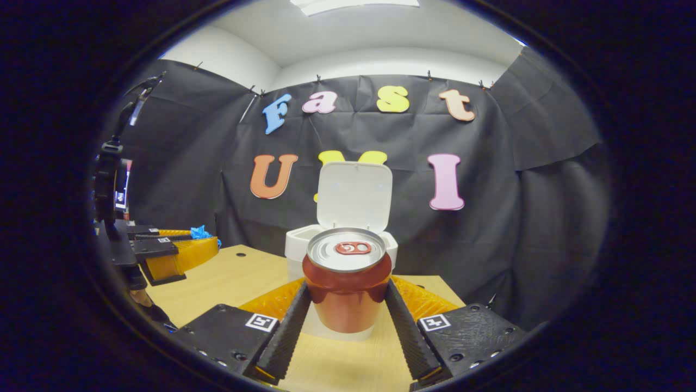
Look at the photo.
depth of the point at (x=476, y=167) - 658 mm
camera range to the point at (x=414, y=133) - 789 mm
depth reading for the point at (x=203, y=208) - 855 mm
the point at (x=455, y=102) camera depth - 692 mm
